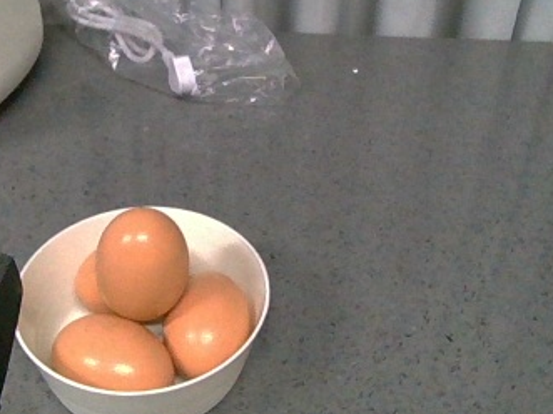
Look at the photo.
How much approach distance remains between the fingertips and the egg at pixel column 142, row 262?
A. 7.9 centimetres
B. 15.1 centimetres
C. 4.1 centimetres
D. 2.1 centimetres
B.
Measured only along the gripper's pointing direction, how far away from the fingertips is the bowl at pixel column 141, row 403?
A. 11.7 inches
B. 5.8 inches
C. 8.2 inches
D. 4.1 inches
D.
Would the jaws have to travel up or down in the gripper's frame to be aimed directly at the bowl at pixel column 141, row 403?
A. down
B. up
A.
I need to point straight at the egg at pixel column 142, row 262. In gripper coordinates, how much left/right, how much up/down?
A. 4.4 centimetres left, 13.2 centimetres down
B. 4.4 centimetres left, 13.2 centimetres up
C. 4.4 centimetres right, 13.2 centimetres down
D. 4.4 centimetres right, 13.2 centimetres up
A.
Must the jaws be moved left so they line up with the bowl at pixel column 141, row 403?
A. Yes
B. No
A.
